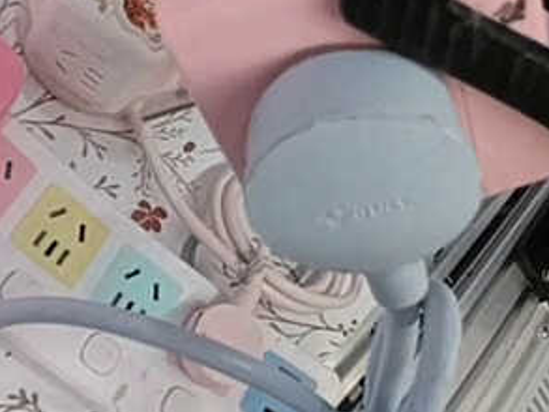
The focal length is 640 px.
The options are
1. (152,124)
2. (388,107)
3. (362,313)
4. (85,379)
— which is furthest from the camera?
(362,313)

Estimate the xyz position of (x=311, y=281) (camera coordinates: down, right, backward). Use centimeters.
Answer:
(4.4, 2.1, -36.8)

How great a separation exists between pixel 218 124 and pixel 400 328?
5.4 centimetres

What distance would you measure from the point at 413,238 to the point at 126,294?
200 mm

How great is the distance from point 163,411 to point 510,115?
0.714ft

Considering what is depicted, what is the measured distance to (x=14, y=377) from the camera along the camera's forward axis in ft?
0.869

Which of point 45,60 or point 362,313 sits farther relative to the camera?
point 362,313

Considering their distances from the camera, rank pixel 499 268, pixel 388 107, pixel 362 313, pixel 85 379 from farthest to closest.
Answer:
pixel 499 268, pixel 362 313, pixel 85 379, pixel 388 107

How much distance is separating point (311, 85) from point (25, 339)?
20.1cm

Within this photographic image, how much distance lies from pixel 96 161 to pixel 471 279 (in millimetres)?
270

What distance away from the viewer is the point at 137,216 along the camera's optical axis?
0.319m

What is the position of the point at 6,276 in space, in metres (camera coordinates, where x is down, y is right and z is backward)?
(0.030, -0.111, -0.248)

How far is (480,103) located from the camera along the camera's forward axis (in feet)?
0.327

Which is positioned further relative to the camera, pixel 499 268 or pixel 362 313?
pixel 499 268

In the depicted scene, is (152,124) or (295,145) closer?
(295,145)

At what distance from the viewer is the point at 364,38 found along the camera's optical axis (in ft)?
0.302

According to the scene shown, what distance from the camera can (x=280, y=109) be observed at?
0.295 ft

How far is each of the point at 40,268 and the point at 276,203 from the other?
193mm

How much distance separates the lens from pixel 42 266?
0.258 meters

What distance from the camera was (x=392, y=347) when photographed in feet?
0.407

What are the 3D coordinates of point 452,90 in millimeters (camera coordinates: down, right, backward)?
(-18, 28, -98)

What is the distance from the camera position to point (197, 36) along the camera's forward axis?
94 mm

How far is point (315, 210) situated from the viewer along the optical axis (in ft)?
0.308
